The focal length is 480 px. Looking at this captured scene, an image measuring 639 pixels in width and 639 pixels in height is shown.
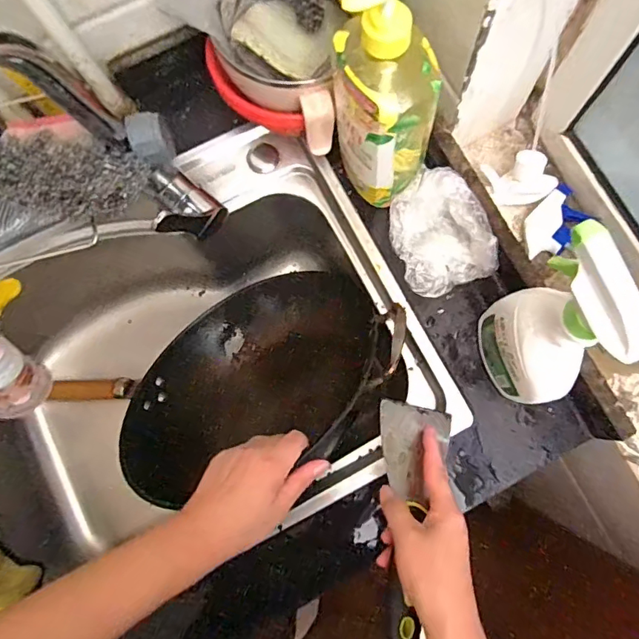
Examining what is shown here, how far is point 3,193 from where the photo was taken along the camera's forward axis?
0.389 m

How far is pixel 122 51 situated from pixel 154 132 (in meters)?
0.204

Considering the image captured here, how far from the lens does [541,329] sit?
1.176 ft

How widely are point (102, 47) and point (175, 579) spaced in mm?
523

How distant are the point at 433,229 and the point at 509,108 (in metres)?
0.164

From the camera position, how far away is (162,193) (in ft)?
1.591

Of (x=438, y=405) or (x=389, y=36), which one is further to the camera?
(x=438, y=405)

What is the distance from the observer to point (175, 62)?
56.2 centimetres

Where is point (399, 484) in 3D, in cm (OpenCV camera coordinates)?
(7.3, 14.7, 42.9)

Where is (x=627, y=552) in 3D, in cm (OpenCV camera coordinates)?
(38.5, 29.0, 57.9)

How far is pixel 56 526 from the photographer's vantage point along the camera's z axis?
64.1 cm

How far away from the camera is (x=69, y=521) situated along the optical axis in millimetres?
661

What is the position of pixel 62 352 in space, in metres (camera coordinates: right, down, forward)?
(-0.360, 0.046, 0.714)

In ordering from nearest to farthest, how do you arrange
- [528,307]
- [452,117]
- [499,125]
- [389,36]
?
[389,36], [528,307], [452,117], [499,125]

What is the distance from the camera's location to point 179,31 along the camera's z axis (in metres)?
0.545

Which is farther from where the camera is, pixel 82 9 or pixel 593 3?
pixel 82 9

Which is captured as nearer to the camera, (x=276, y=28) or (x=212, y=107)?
(x=276, y=28)

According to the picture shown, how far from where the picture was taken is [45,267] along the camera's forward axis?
69.7 centimetres

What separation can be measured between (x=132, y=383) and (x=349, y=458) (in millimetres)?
319

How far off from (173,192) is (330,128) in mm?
173

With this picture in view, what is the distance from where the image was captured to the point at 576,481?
668 mm

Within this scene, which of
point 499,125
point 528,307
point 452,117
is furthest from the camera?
point 499,125

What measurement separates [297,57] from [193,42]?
141 mm
